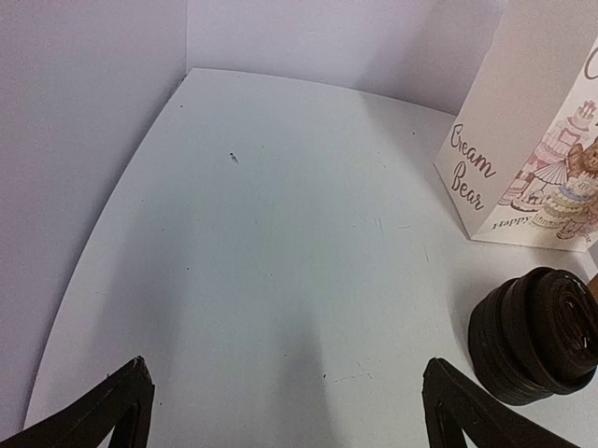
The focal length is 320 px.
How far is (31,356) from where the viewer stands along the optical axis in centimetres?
12.5

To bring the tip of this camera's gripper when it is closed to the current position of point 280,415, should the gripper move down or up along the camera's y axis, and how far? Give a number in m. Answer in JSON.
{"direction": "down", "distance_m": 0.051}

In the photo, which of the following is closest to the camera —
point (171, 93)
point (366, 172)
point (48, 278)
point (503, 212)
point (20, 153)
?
point (20, 153)

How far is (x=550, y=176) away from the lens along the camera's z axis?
7.57 inches

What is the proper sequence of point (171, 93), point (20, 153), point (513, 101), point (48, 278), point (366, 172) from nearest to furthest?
point (20, 153) → point (48, 278) → point (513, 101) → point (366, 172) → point (171, 93)

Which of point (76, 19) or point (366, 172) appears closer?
point (76, 19)

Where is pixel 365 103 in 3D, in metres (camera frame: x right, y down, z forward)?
(0.102, -0.155, 0.401)

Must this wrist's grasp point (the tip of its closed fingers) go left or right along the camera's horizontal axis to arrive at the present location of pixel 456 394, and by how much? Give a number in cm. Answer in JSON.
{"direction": "right", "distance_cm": 4.6}

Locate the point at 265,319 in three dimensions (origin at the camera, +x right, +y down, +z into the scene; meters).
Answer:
(-0.014, 0.060, 0.182)

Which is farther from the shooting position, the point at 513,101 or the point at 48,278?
the point at 513,101

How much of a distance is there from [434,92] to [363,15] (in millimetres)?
164

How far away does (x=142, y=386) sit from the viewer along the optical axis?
0.09 m

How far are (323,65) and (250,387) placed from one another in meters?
0.40

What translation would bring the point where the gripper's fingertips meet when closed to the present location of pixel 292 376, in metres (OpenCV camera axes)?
(0.002, 0.034, 0.068)

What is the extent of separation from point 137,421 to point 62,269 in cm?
13.2

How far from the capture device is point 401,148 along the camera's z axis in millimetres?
334

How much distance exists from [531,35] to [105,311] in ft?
1.18

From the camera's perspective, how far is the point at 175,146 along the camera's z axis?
27.9 centimetres

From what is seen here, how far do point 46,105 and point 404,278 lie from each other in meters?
0.25

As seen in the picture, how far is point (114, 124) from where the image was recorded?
0.22m

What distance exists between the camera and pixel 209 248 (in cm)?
21.0

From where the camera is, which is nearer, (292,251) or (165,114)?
(292,251)

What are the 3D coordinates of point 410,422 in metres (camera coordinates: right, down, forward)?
(0.069, 0.117, 0.148)

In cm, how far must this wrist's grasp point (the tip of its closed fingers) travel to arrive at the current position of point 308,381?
7.8

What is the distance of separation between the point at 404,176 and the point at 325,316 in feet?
0.58

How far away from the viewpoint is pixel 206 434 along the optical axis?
0.13 metres

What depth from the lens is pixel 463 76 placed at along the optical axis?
1.318ft
